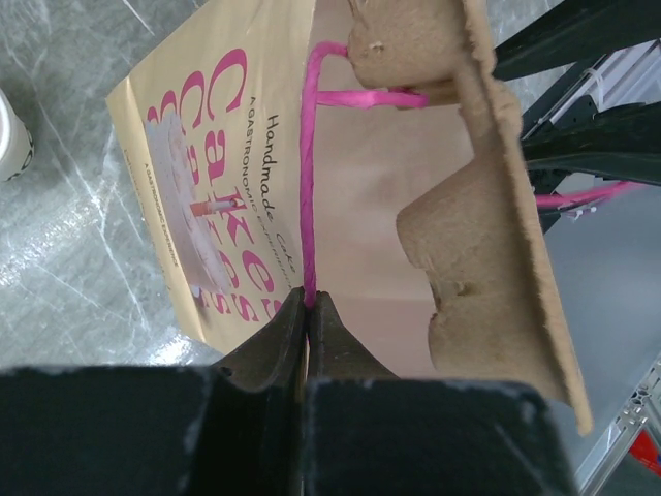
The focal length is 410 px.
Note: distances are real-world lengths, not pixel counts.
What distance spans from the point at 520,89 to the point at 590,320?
38.8 cm

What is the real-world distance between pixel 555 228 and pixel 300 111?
0.59m

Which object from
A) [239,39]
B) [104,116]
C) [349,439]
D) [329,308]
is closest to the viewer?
[349,439]

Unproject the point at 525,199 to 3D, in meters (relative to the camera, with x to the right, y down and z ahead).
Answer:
(0.050, -0.013, 0.102)

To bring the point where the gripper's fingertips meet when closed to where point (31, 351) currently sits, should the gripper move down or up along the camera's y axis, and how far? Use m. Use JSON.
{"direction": "down", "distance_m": 0.077}

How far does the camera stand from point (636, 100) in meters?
0.65

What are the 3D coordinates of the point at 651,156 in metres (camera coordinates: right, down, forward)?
(0.085, -0.025, 0.105)

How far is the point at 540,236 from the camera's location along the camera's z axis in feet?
0.33

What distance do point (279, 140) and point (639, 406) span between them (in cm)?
87.1

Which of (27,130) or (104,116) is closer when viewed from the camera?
(27,130)

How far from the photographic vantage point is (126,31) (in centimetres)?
37.8

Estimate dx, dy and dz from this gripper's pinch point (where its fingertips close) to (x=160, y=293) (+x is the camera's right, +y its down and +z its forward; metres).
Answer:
(-0.165, 0.026, 0.260)

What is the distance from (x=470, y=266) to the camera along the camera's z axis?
12.3cm

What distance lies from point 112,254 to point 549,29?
0.39 metres

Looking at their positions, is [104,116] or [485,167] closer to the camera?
[485,167]

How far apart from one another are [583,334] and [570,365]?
2.180ft

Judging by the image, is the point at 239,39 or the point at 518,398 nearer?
the point at 518,398

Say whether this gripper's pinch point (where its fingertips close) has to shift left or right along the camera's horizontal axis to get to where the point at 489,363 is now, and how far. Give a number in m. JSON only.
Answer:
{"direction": "right", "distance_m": 0.055}

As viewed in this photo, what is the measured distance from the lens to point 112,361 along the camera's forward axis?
0.40 metres

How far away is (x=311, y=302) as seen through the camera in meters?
0.13

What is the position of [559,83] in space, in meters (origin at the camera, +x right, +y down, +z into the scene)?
(0.340, -0.247, 0.590)

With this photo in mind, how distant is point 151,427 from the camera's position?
1.23 inches

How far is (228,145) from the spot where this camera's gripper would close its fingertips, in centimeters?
7.4

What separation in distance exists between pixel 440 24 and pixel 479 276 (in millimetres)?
74

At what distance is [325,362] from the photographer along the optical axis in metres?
0.08

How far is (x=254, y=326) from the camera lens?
0.20m

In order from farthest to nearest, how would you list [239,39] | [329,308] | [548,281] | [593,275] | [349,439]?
[593,275] > [239,39] > [329,308] > [548,281] > [349,439]
